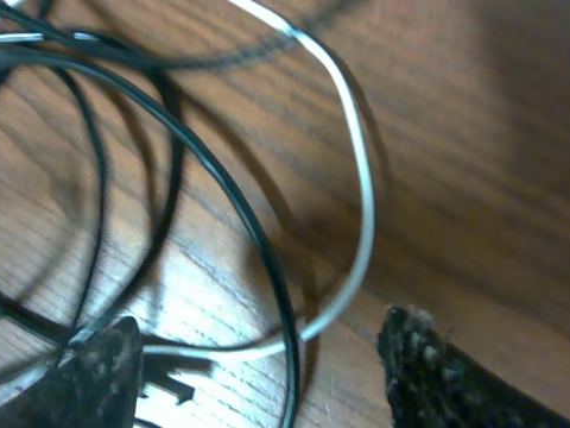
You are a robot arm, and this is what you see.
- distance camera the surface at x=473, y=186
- 5.2 inches
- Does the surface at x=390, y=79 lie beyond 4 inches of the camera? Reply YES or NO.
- YES
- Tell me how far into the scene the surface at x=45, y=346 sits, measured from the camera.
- 5.6 inches
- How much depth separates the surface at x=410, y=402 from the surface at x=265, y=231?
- 2.0 inches
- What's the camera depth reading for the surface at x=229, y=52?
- 5.5 inches
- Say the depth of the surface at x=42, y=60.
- 5.7 inches
